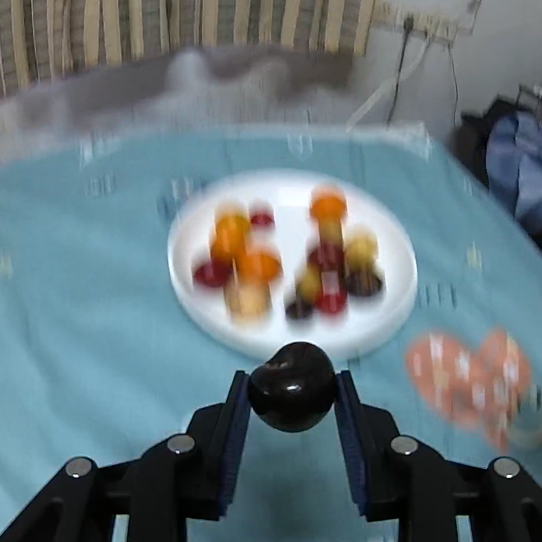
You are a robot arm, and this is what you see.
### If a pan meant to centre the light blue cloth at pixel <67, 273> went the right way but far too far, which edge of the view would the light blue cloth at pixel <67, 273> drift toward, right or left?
Right.

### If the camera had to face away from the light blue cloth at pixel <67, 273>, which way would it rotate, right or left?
Right.

